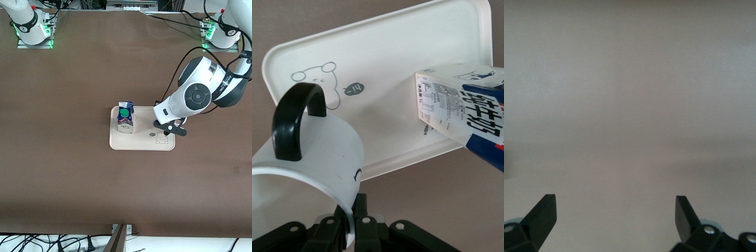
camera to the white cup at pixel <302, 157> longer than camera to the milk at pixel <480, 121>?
nope
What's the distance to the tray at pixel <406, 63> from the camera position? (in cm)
28.6
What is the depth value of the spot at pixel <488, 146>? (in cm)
19.6
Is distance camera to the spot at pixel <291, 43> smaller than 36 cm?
yep
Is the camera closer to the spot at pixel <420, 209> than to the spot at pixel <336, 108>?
nope
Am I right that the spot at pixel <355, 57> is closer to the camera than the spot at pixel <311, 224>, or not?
nope
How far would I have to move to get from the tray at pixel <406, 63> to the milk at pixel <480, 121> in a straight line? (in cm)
13.3
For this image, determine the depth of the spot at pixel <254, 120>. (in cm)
26.7
